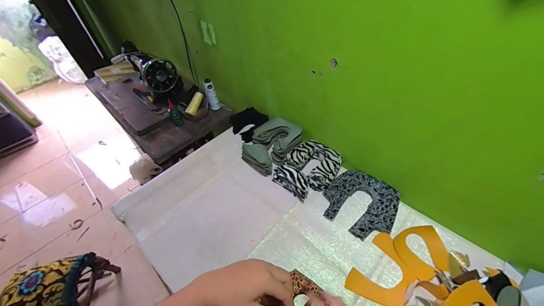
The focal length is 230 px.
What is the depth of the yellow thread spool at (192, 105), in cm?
100.3
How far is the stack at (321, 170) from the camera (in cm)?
76.5
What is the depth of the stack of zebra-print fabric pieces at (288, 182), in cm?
72.4
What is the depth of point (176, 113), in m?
0.948
